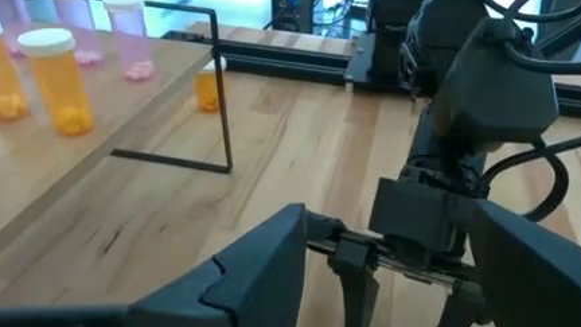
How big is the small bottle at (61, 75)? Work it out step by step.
Physical span ≈ 6.5 cm
Endpoints: (42, 30), (86, 133)
Span in the image = √((86 - 42)² + (133 - 30)²) = 112 px
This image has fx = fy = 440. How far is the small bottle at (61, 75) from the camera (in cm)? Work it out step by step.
Distance from the camera = focal length × physical span / span in the image = 440 × 6.5 / 112 = 25.5 cm
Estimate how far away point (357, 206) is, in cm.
45.3
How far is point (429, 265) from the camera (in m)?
0.29
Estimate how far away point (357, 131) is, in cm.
57.0
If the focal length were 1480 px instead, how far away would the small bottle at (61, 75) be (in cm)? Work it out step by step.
Distance from the camera = focal length × physical span / span in the image = 1480 × 6.5 / 112 = 85.9 cm
